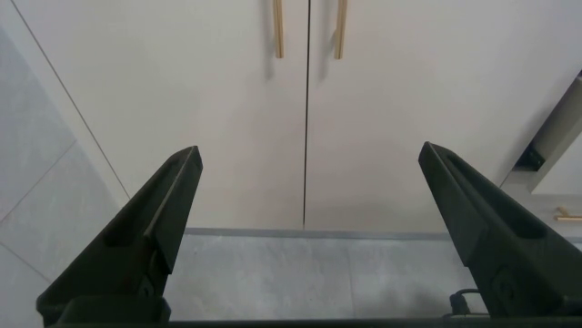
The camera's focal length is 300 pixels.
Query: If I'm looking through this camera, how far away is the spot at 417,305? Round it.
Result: The spot at 417,305 is at a depth of 0.68 m.
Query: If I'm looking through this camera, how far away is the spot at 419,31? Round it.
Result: The spot at 419,31 is at a depth of 0.38 m.
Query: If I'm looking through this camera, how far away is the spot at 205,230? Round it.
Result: The spot at 205,230 is at a depth of 0.79 m.
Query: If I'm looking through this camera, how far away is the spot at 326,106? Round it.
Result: The spot at 326,106 is at a depth of 0.46 m.
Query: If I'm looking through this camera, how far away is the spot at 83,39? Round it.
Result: The spot at 83,39 is at a depth of 0.40 m.
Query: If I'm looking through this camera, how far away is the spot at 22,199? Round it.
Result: The spot at 22,199 is at a depth of 0.45 m.
